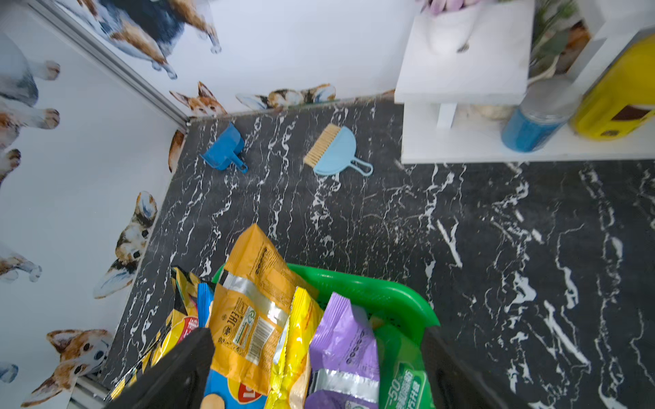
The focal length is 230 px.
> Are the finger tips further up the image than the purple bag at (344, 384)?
Yes
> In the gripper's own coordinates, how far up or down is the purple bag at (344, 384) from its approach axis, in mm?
149 millimetres down
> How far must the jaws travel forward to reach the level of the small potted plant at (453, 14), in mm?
270 millimetres
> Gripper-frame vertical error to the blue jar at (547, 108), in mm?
61 millimetres up
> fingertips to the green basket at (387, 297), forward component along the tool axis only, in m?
0.178 metres
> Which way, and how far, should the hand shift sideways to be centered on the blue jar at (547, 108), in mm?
315 millimetres to the right
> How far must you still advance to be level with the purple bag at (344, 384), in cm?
6.2 centimetres
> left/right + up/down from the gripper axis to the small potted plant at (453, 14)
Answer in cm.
15.6 centimetres to the right, 15.6 centimetres up
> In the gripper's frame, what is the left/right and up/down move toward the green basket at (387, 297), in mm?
98 millimetres to the right, 167 millimetres down
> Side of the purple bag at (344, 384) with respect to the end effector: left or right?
Right
